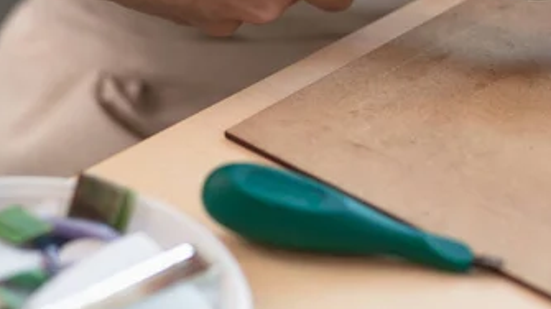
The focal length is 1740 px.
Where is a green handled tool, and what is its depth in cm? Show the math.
Position in the image: (321, 221)
Edge pixels: (203, 188), (499, 267)
Size in the image = √((499 − 203)² + (267 − 188)²) = 306 px
Actual size ≈ 11.4 cm
Depth = focal length × actual size ÷ size in the image = 1740 × 11.4 ÷ 306 = 64.8 cm
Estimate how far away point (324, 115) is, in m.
0.73
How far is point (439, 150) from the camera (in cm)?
70.3
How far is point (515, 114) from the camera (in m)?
0.73
